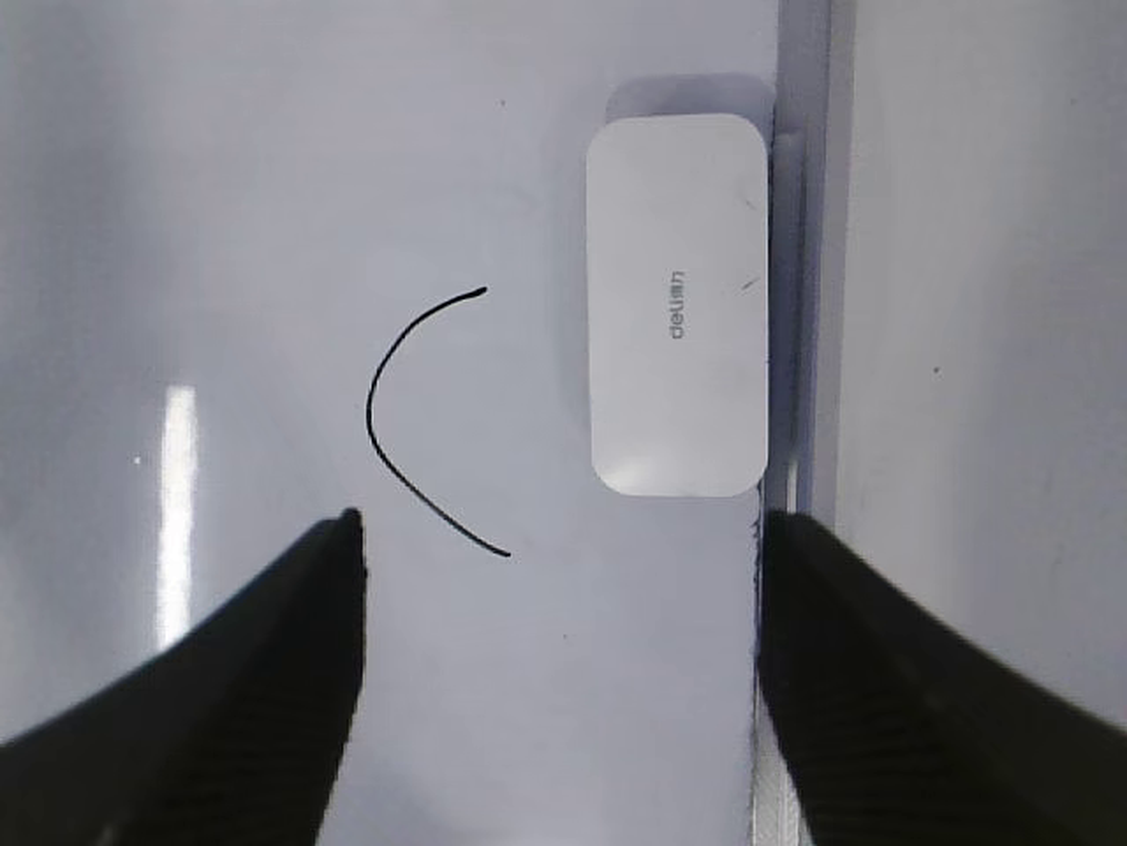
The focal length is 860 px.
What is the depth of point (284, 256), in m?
0.340
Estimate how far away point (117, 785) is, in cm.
6.4
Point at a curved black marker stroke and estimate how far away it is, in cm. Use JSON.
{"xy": [483, 289], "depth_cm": 33.1}
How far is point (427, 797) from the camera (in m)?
0.346
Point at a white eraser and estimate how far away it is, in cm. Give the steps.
Location: (675, 184)
Endpoints: (677, 117), (677, 494)
Size in the image = 494 - 117 = 377 px
True size ≈ 12.8 cm
Distance from the camera = focal length * true size / size in the image = 860 * 12.8 / 377 = 29.2 cm
